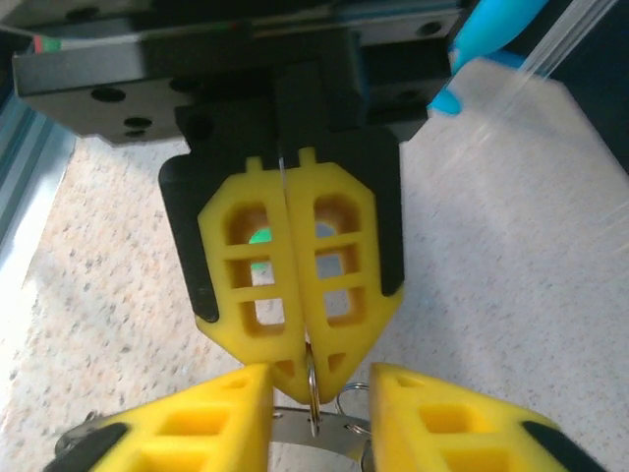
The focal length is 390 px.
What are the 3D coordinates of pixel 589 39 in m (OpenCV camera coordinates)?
(0.471, -0.345, 0.657)

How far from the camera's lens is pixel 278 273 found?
89 millimetres

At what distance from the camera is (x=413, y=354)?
0.285 meters

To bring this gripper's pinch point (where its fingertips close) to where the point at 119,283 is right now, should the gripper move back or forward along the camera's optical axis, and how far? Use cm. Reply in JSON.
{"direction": "forward", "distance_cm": 15.1}

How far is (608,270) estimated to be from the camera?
42.3 centimetres

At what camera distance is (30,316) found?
0.218m

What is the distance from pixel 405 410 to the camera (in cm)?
6.7

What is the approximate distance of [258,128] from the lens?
8.6cm

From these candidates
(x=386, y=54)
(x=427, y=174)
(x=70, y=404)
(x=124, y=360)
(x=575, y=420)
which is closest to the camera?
(x=386, y=54)

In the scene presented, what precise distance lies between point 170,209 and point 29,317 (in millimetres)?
193

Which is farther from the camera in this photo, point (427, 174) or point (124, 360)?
point (427, 174)

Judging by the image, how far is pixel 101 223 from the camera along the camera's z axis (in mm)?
263

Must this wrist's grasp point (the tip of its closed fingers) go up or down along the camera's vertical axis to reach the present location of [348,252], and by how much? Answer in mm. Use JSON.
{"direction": "up", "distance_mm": 32}

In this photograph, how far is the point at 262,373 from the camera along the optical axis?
0.273ft

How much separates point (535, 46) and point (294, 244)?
83.8cm

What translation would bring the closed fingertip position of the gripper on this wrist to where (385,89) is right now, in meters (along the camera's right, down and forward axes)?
(0.017, -0.074, 0.008)

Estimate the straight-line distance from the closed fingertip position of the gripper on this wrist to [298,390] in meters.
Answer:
0.008

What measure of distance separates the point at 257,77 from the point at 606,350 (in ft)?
1.360

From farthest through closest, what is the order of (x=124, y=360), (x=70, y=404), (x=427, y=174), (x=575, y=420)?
(x=427, y=174)
(x=575, y=420)
(x=124, y=360)
(x=70, y=404)

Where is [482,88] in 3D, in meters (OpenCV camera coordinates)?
(0.253, -0.231, 0.581)

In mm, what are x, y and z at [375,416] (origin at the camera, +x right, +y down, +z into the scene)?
(13, 39, 85)

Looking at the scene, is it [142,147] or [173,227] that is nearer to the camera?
[173,227]

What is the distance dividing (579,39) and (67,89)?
850mm

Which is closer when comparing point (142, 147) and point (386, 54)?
point (386, 54)

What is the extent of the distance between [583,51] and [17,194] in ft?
2.755

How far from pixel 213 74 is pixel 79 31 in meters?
0.025

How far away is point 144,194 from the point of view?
28.7 centimetres
